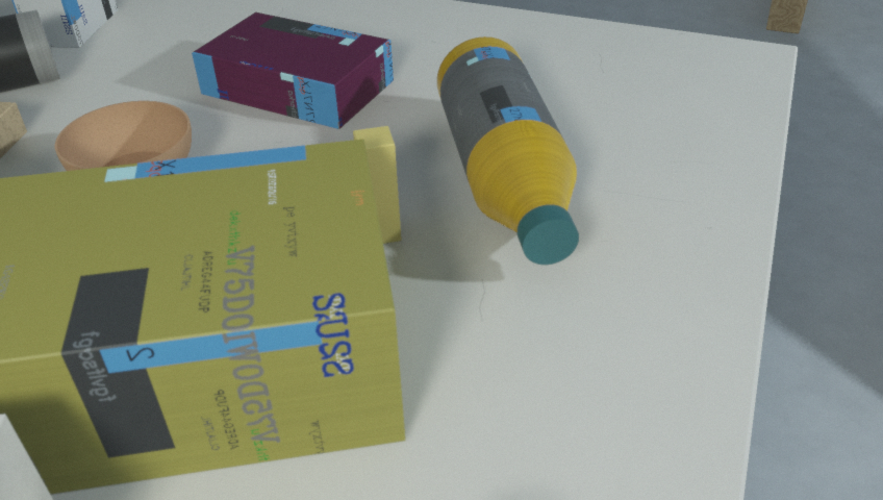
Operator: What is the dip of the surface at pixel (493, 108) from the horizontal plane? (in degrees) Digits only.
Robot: 22
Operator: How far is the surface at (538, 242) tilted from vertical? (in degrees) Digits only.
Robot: 0
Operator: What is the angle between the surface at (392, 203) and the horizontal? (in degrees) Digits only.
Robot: 90
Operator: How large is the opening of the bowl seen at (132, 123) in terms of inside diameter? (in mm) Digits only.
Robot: 78
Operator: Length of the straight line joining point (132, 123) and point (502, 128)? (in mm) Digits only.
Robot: 255
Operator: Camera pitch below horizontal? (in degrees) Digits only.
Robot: 40
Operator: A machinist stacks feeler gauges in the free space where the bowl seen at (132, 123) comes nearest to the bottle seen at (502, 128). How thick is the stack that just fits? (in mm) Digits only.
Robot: 161
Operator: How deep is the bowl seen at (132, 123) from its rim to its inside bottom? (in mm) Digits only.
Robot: 29
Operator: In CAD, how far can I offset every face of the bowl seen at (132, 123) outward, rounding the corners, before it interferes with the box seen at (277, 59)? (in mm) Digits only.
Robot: 65
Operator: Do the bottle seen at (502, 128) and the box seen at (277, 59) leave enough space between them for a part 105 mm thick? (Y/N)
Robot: N
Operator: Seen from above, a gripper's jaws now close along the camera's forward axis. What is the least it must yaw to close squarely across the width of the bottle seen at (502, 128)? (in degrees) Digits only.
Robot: 80
